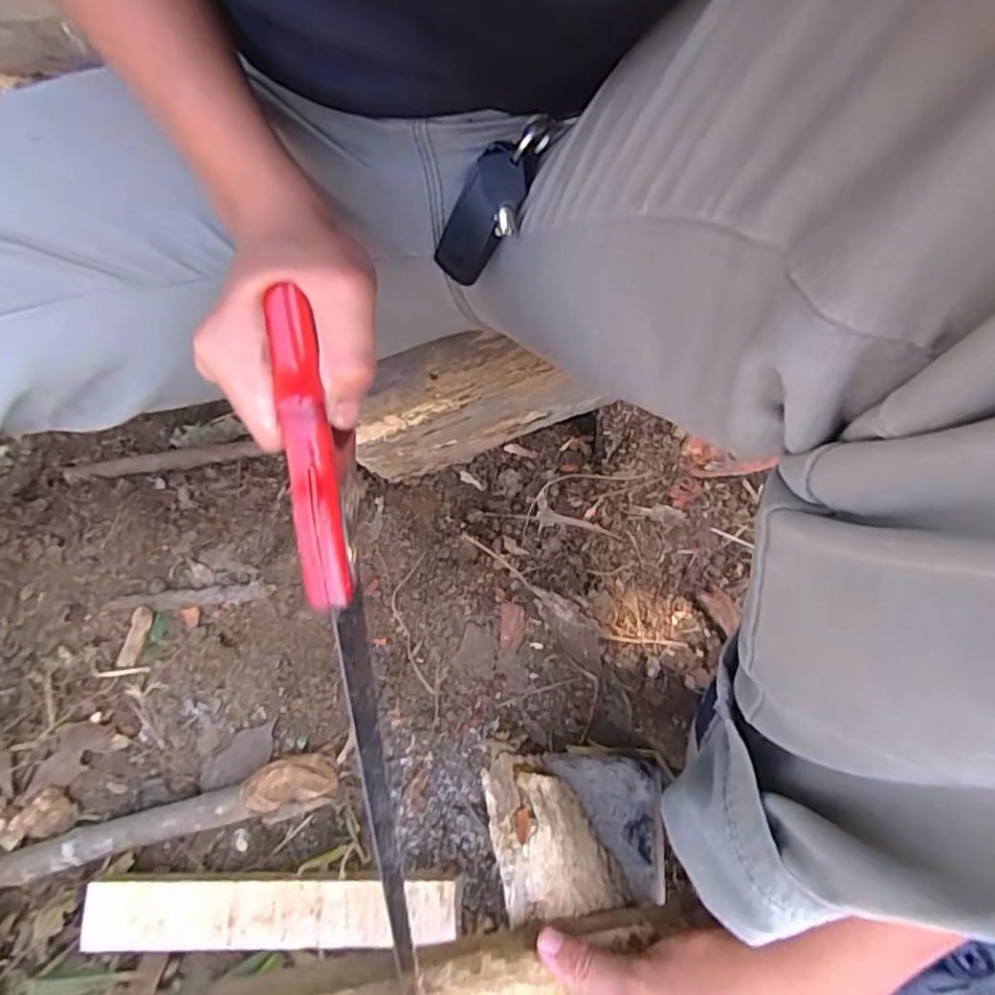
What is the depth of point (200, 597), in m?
0.587
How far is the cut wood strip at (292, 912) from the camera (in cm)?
46.3
